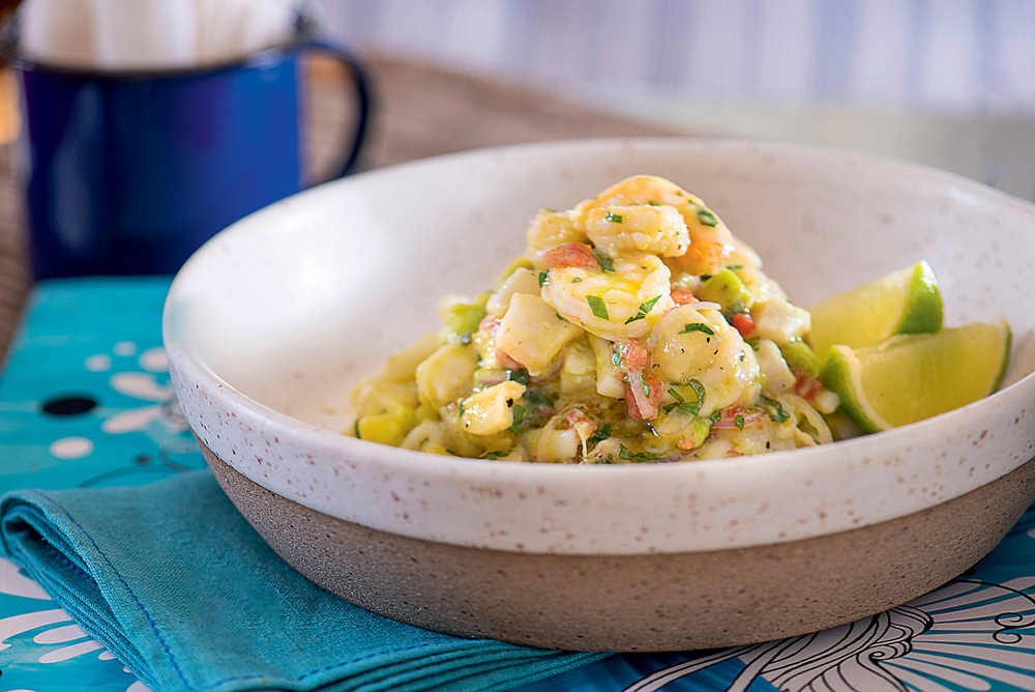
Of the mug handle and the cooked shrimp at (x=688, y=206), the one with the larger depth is the mug handle.
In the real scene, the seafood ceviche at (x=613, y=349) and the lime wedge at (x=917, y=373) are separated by 3.2 in, point to point.
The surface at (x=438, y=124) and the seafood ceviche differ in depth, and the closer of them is the seafood ceviche.
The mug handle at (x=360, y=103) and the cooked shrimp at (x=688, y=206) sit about 9.3 in from each other.
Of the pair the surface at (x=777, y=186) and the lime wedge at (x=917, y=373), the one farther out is the surface at (x=777, y=186).
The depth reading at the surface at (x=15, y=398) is 18.0 in.
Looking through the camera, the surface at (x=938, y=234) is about 17.6 in away.
